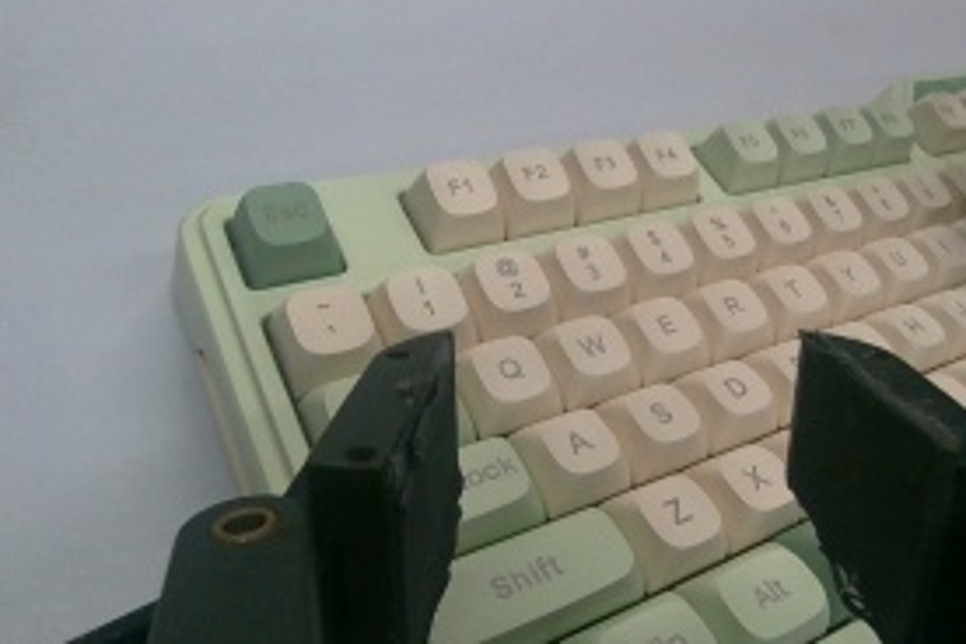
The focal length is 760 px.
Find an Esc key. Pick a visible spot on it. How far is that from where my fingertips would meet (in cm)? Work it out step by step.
Where the fingertips would meet: at (618, 425), depth ≈ 11.2 cm
Esc key: at (281, 232), depth ≈ 14.3 cm
Ahead = object depth − fingertip depth = 14.3 − 11.2 = 3.1 cm
Right of the fingertips ≈ -6.1 cm
Down from the fingertips ≈ -3.5 cm
Straight-line distance = √(ahead² + right² + down²) = √(3.1² + (-6.1)² + (-3.5)²) = 7.7 cm
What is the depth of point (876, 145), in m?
0.221
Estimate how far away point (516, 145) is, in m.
0.245
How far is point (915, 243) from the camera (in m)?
0.198
